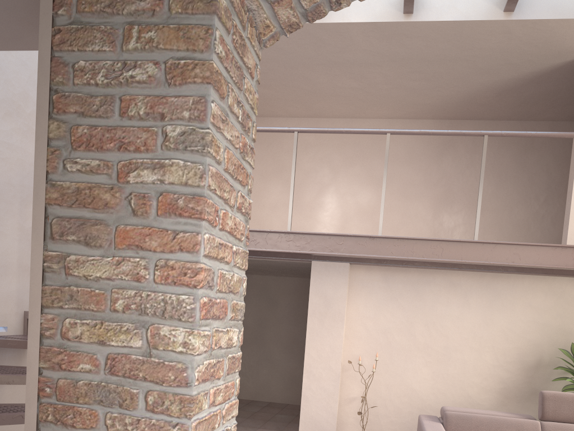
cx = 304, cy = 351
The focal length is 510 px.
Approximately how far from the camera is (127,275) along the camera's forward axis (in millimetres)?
1239

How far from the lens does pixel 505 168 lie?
6895 millimetres

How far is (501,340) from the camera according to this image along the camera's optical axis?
17.4ft

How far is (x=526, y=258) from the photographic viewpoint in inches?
179

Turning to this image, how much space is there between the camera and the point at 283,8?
1.41 meters

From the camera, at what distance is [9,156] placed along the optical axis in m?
3.64

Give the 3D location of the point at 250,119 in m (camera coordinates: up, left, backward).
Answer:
(0.68, 0.16, -1.49)

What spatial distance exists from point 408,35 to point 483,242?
7.36 ft

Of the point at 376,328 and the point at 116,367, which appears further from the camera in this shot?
the point at 376,328

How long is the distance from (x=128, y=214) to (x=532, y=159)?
22.9 feet

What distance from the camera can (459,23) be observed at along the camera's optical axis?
4740 millimetres

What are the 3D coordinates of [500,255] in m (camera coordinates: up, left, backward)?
(0.86, -1.77, -4.59)

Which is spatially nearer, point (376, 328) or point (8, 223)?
point (8, 223)

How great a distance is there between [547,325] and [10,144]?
502 cm

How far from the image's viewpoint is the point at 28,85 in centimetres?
376

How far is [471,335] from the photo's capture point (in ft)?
17.5

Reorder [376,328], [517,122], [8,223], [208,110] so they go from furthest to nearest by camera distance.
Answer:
1. [517,122]
2. [376,328]
3. [8,223]
4. [208,110]

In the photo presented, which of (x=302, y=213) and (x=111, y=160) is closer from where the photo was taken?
(x=111, y=160)

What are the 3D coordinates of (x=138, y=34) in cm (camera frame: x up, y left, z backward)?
(75, 39, -120)

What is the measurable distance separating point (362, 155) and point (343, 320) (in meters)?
3.07

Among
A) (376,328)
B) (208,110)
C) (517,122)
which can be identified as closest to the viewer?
(208,110)

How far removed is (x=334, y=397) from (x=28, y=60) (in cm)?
392

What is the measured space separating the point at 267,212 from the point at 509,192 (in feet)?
11.1
